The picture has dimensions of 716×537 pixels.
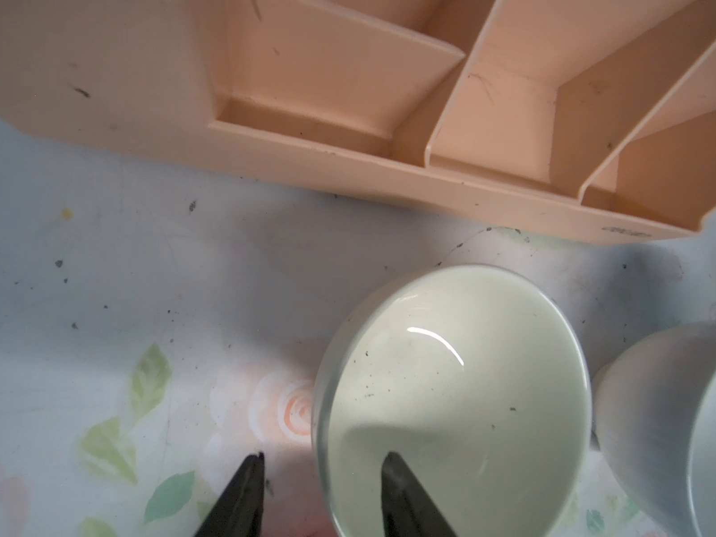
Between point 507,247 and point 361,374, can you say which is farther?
point 507,247

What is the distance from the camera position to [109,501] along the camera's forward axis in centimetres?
11.9

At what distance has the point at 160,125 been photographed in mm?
94

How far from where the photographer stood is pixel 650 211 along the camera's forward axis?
196 mm

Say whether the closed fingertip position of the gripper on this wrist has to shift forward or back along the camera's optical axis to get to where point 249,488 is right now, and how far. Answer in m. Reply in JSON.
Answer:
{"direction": "back", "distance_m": 0.021}

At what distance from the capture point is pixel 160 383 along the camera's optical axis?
12.7 centimetres

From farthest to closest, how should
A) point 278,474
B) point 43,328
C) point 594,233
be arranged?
point 594,233 → point 278,474 → point 43,328

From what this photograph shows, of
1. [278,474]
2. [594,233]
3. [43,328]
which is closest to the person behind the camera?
[43,328]

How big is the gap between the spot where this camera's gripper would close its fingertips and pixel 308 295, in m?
0.07

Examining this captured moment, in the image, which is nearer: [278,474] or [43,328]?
[43,328]

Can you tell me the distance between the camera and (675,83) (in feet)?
0.41

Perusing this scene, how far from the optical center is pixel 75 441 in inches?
4.51

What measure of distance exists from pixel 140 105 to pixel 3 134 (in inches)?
3.31

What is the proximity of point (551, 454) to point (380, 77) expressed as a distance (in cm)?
15.1

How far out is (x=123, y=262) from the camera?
4.83 inches

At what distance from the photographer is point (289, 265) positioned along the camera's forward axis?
0.15 m

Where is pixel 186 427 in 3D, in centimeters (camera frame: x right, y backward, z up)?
(-8.1, -13.0, -7.0)

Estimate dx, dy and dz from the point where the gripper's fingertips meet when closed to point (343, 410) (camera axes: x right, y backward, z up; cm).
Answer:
(0.3, -4.4, -0.7)

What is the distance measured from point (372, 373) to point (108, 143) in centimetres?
14.5

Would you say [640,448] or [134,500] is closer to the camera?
[134,500]

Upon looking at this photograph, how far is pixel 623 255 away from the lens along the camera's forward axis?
0.23 m

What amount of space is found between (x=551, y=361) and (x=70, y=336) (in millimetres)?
198

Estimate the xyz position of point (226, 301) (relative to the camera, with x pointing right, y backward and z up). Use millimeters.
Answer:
(-64, -137, -15)

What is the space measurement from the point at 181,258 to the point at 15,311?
0.221 ft

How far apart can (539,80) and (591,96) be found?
2.3 centimetres

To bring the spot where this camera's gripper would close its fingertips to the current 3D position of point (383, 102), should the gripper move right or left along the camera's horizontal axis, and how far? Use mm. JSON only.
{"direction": "right", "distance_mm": 20}

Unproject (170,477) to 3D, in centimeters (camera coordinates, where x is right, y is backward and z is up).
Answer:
(-8.8, -12.7, -9.1)
